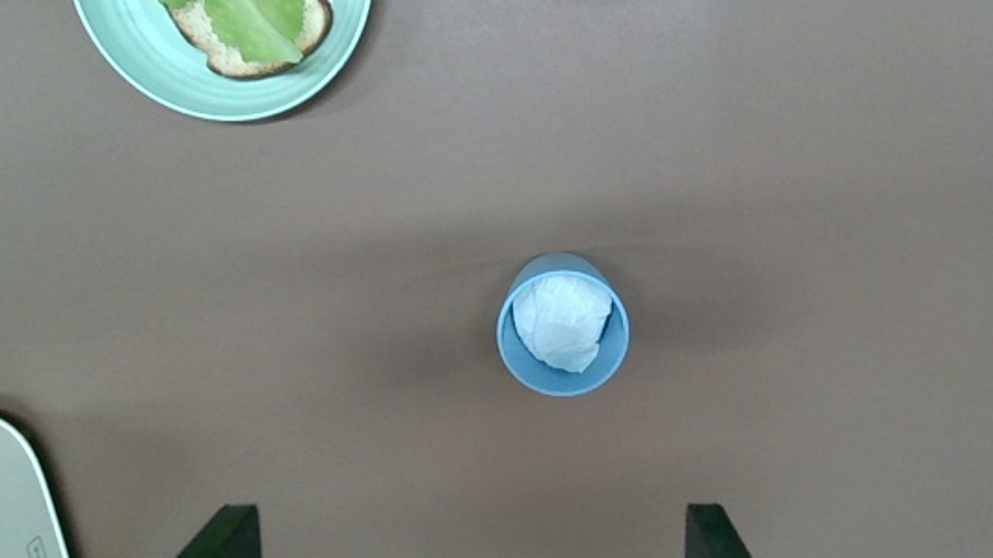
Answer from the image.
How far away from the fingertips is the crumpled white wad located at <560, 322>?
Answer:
~0.30 metres.
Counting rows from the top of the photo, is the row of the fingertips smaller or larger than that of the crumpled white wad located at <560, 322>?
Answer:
Larger.
